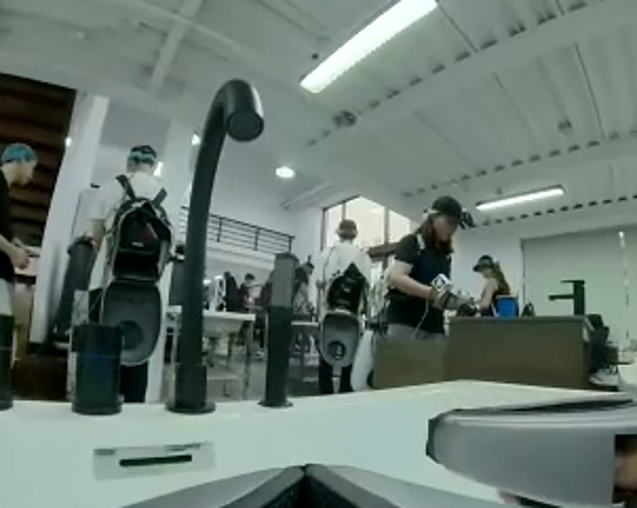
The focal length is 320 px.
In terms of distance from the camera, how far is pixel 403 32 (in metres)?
2.17

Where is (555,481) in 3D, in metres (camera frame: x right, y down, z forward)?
(0.084, 0.076, 0.078)

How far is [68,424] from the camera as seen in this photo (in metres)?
0.19

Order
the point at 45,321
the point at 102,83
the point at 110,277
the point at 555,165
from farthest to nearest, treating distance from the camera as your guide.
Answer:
the point at 555,165 → the point at 102,83 → the point at 45,321 → the point at 110,277

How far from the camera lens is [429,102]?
260.9 centimetres

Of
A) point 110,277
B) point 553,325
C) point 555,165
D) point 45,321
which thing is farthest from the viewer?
point 555,165

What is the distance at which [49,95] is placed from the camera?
2.43 m

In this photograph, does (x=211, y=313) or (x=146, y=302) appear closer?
(x=146, y=302)

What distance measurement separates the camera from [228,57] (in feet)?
8.12

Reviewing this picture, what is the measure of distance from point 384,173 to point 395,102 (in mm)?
1518

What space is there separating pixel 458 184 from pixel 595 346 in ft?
10.20

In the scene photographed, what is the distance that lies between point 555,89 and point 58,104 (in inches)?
184.46

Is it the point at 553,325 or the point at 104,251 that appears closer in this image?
the point at 553,325

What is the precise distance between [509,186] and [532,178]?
0.36 meters

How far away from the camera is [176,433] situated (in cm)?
24.6

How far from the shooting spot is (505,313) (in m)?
1.03

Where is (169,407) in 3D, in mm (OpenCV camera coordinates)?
(-151, 153, 278)

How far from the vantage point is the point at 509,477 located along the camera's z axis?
0.09 metres

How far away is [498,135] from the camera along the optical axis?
125.85 inches

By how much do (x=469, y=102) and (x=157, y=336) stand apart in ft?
10.54

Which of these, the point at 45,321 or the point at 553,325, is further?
the point at 45,321

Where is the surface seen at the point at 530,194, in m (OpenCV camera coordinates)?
(2.651, -0.804, 3.622)

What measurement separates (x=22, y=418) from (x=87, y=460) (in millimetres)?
65
